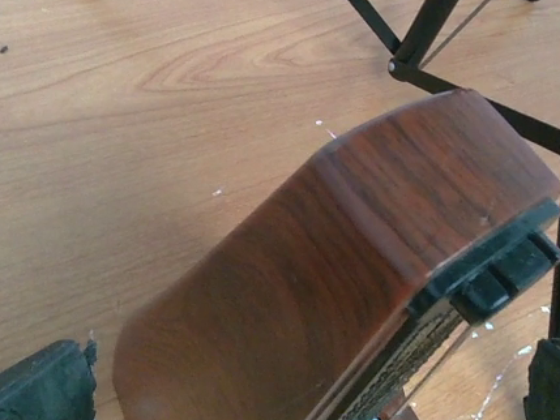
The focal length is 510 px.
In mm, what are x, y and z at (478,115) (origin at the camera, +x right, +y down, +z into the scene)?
(33, -16, 82)

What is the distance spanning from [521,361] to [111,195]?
0.812ft

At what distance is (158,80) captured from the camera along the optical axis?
0.33 m

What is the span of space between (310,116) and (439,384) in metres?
0.18

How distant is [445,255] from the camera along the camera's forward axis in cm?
6.8

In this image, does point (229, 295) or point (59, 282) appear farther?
point (59, 282)

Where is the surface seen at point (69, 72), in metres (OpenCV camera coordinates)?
(-0.129, -0.085, 0.315)

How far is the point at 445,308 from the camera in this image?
0.08m

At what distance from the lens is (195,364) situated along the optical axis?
0.432 ft

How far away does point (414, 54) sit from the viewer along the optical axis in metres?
0.34

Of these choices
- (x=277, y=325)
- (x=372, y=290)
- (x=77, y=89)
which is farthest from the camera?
(x=77, y=89)

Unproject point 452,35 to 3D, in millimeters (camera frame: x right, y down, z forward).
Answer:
(149, -151, 428)

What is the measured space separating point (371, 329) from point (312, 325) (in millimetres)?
13

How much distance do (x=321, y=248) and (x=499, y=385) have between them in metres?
0.24

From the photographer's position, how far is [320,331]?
0.08 metres

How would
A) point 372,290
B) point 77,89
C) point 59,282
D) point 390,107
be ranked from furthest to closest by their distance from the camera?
point 390,107 > point 77,89 > point 59,282 > point 372,290

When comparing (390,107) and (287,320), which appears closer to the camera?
(287,320)

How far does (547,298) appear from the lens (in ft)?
1.03

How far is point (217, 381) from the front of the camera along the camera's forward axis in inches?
4.86

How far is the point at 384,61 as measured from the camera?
39.3 centimetres

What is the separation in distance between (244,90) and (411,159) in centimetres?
28.2

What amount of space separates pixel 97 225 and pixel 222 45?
163 millimetres

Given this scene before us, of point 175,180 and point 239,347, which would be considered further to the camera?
point 175,180
